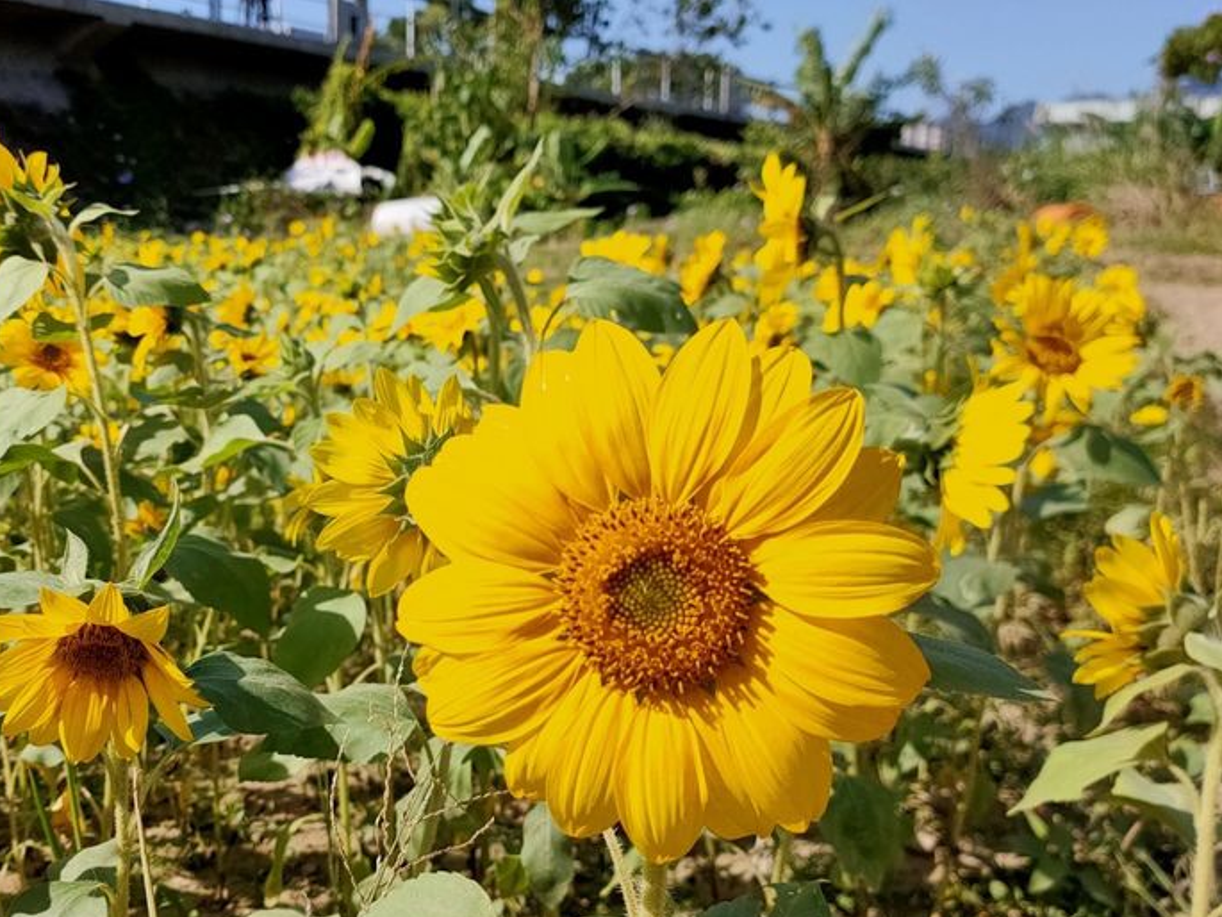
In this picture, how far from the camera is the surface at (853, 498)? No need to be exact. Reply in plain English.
From where the picture was taken, the surface at (853, 498) is about 43 centimetres away.
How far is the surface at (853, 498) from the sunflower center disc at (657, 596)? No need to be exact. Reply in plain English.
The estimated distance from the sunflower center disc at (657, 596) to the surface at (853, 498) is 6 centimetres.
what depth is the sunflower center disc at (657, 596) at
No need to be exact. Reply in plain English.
Seen from the camera, the sunflower center disc at (657, 596) lies at a depth of 44 centimetres.
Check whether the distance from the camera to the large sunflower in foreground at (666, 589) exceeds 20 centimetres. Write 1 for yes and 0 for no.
1
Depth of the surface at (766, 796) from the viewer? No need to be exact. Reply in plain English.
The surface at (766, 796) lies at roughly 42 centimetres from the camera.
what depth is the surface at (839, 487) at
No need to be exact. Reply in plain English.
The camera is separated from the surface at (839, 487) by 42 centimetres.
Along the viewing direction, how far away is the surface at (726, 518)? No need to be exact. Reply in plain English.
The depth at the surface at (726, 518) is 44 centimetres.
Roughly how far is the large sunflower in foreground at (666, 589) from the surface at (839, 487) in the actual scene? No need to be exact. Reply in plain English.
The direct distance between the large sunflower in foreground at (666, 589) and the surface at (839, 487) works out to 6 centimetres.
